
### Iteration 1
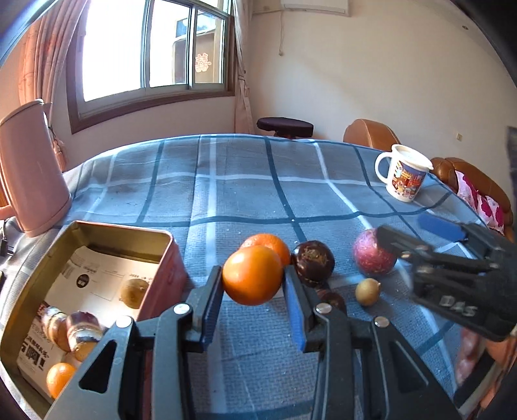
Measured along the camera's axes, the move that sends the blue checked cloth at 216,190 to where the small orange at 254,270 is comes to 5.4 centimetres to the right, 7.0 centimetres down and 18.0 centimetres back.

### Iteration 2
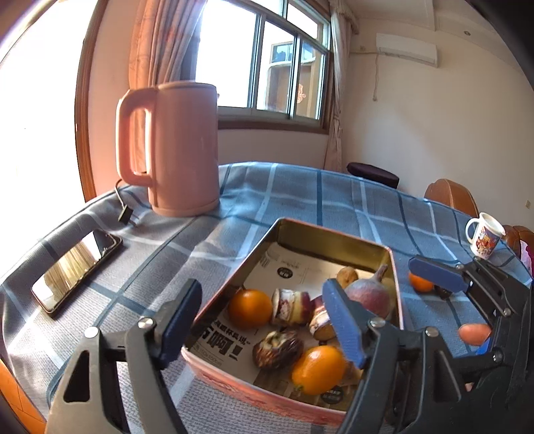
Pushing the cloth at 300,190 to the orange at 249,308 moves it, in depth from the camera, closer
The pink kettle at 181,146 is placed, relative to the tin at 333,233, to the left in this shot.
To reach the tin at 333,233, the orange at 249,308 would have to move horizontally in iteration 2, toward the right.
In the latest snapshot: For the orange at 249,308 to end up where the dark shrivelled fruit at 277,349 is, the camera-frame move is 2.0 centimetres to the right, 1.9 centimetres down and 3.0 centimetres back.
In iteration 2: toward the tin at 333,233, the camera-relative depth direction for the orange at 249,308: farther
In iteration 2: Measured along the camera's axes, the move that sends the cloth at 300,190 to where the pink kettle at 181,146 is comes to 20.5 centimetres to the left, 5.1 centimetres up and 11.7 centimetres back.
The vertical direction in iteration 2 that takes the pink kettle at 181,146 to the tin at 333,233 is down.
